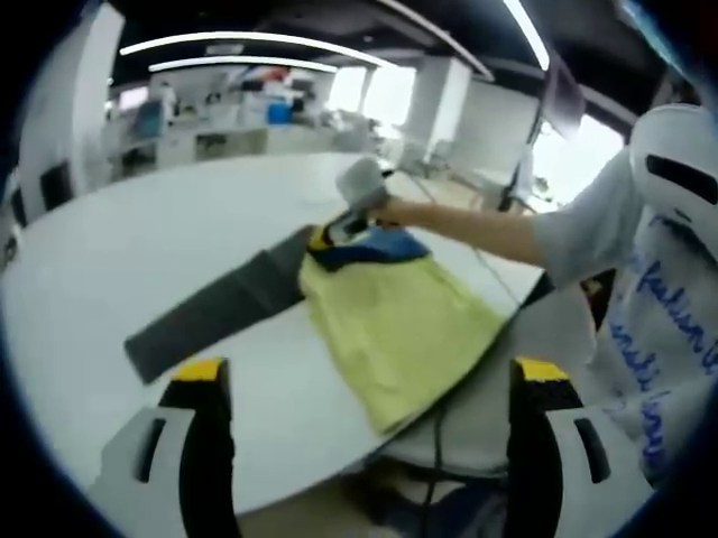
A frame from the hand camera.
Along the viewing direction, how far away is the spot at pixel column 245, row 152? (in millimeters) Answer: Roughly 3436 millimeters.
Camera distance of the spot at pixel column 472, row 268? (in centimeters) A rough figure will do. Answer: Maybe 58 centimeters.
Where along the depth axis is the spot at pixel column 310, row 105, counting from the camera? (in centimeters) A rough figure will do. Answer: The camera is 347 centimeters from the spot at pixel column 310, row 105.
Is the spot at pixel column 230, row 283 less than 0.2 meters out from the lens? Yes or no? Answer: No.
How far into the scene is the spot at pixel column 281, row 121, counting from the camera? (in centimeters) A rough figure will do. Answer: Roughly 212 centimeters from the viewpoint.
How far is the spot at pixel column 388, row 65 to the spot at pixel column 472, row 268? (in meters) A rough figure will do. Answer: Looks like 5.79 meters.
